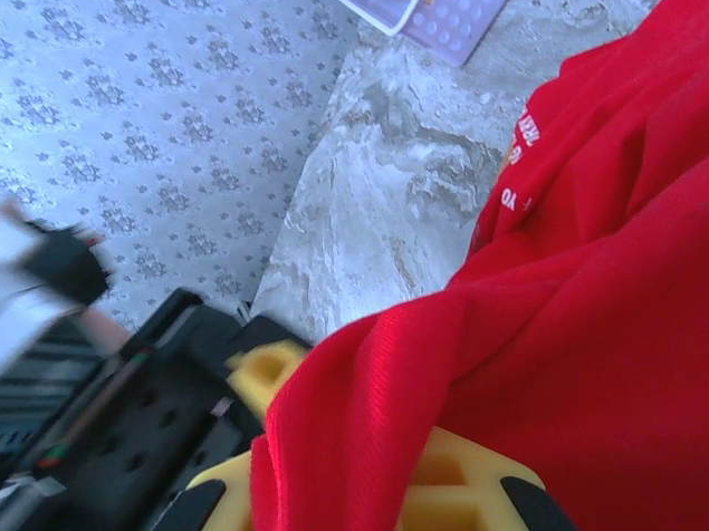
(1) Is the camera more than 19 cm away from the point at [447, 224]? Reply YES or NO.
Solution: YES.
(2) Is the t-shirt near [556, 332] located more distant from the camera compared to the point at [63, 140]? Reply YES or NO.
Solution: NO.
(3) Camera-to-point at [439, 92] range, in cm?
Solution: 43.2 cm.
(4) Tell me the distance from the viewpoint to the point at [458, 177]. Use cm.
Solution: 37.6 cm.
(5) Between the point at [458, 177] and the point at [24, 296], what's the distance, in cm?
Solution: 33.7 cm.
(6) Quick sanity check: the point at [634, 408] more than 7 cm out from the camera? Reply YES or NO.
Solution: YES.
